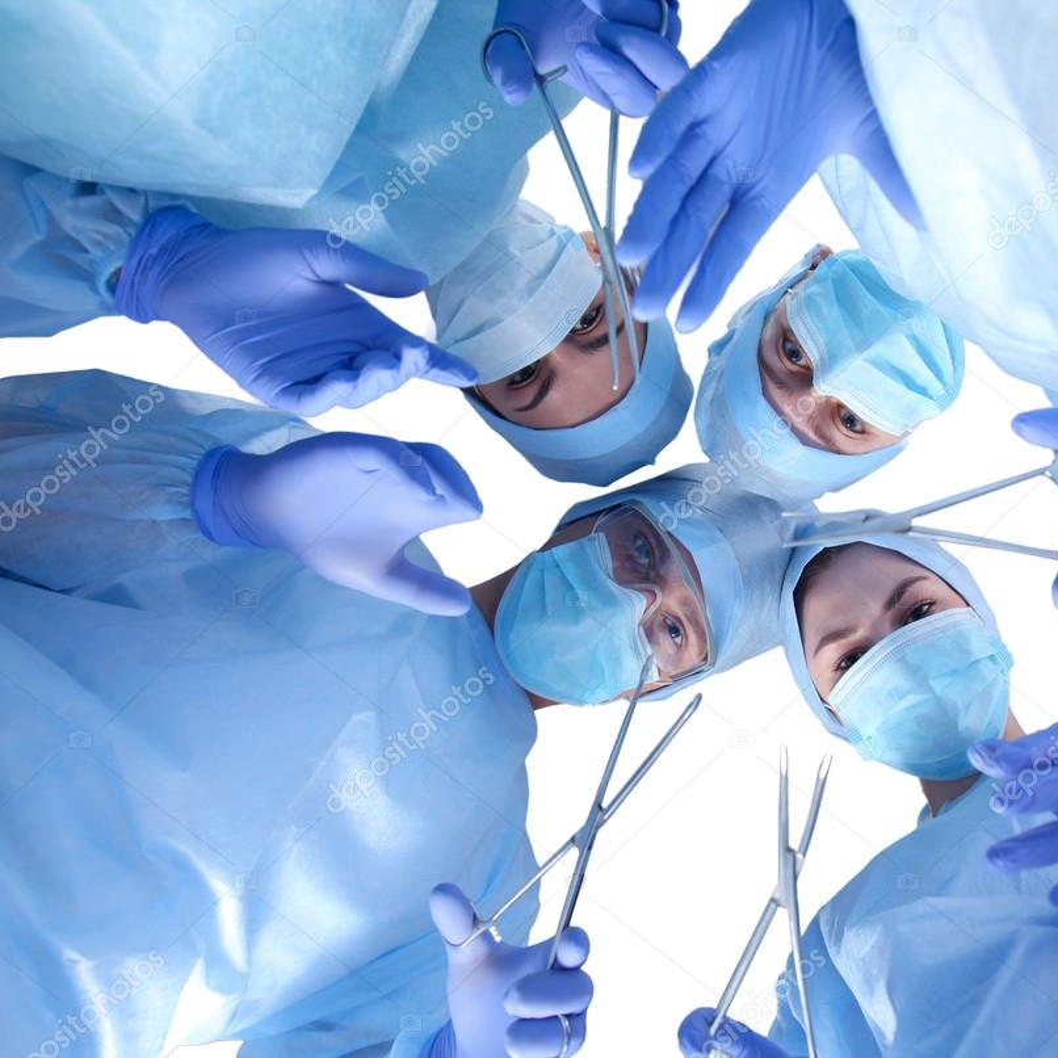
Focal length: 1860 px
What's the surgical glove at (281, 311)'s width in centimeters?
10.2 cm.
